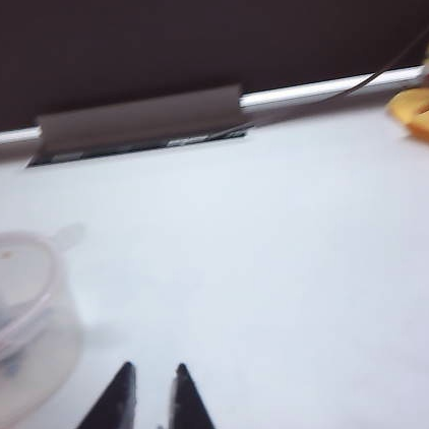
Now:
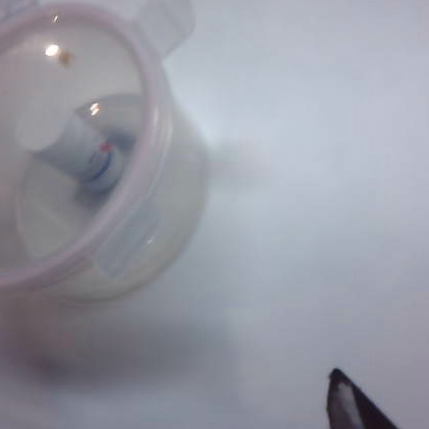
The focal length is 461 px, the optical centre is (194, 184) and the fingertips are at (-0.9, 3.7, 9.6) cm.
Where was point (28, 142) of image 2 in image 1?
out of view
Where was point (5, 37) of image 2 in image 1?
out of view
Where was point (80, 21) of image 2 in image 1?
[19, 239]
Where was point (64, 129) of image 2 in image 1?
out of view
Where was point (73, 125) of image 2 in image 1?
[0, 295]
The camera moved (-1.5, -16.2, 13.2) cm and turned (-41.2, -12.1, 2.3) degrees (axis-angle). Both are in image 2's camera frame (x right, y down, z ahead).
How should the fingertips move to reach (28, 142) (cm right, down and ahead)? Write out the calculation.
Match in image 1: out of view, so can't triangulate
Estimated depth ≈ 24.6 cm
Right of the camera = (x - centre x) × depth / focal length = (28 - 194) × 24.6 / 461 = -8.9 cm
Down from the camera = (y - centre y) × depth / focal length = (142 - 184) × 24.6 / 461 = -2.2 cm
Offset = (right, down, depth) - fingertips = (-8.9, -2.2, 24.6) - (-0.9, 3.7, 9.6) = (-8.0, -5.9, 15.0) cm
Would closing now pinch that exact spot? no
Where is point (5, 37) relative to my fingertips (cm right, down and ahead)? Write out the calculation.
Match in image 1: out of view, so can't triangulate
Estimated depth ≈ 27.2 cm
Right of the camera = (x - centre x) × depth / focal length = (5 - 194) × 27.2 / 461 = -11.2 cm
Down from the camera = (y - centre y) × depth / focal length = (37 - 184) × 27.2 / 461 = -8.7 cm
Offset = (right, down, depth) - fingertips = (-11.2, -8.7, 27.2) - (-0.9, 3.7, 9.6) = (-10.3, -12.4, 17.6) cm
Would closing now pinch that exact spot? no
